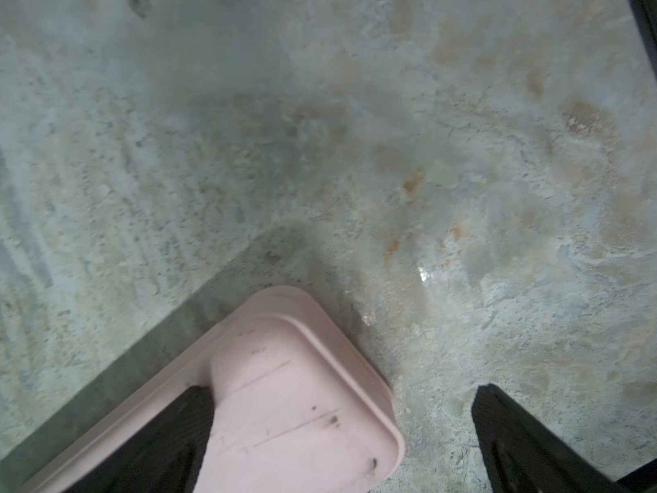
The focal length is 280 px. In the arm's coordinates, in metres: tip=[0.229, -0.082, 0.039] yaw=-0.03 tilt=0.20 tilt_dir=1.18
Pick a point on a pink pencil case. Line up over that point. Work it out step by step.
Pink pencil case: at (304, 432)
Going straight down, the gripper lands at: (333, 391)
Error right in the picture ≈ -0.012 m
Error up in the picture ≈ -0.016 m
Picture right, in the arm's axes = (cos(yaw), sin(yaw)) = (cos(-0.03), sin(-0.03)) = (1.000, -0.030)
Picture up, in the arm's axes = (-sin(yaw), cos(yaw)) = (0.030, 1.000)
Move = error right × picture right + error up × picture up = -0.012 × (1.000, -0.030) + (-0.016) × (0.030, 1.000) = (-0.012, -0.016) m
New position = tip + move = (0.229, -0.082) + (-0.012, -0.016) = (0.217, -0.098) m
Length of the move = √((-0.012)² + (-0.016)²) = 0.02000 m
Lined up before the move (within 0.02 m)? 0.02000 ≥ 0.02, so no
